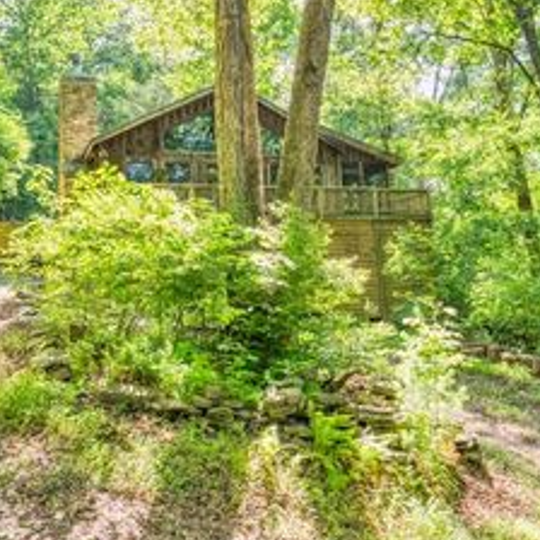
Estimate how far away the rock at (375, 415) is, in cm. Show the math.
Edge pixels: (348, 413), (397, 421)
True size ≈ 37.0 cm
Size in the image = √((397 − 348)² + (421 − 413)²) = 50 px
Focal length ≈ 690 px
Depth = focal length × true size / size in the image = 690 × 37.0 / 50 = 510.6 cm
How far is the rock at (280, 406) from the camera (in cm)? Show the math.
Edge pixels: (262, 404), (303, 404)
True size ≈ 30.1 cm
Size in the image = 303 − 262 = 41 px
Depth = focal length × true size / size in the image = 690 × 30.1 / 41 = 506.6 cm
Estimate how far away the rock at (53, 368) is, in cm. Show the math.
Edge pixels: (33, 359), (72, 376)
True size ≈ 32.9 cm
Size in the image = √((72 − 33)² + (376 − 359)²) = 43 px
Depth = focal length × true size / size in the image = 690 × 32.9 / 43 = 527.9 cm
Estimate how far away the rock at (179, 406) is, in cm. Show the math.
Edge pixels: (152, 403), (201, 413)
True size ≈ 35.0 cm
Size in the image = √((201 − 152)² + (413 − 403)²) = 50 px
Depth = focal length × true size / size in the image = 690 × 35.0 / 50 = 483.0 cm
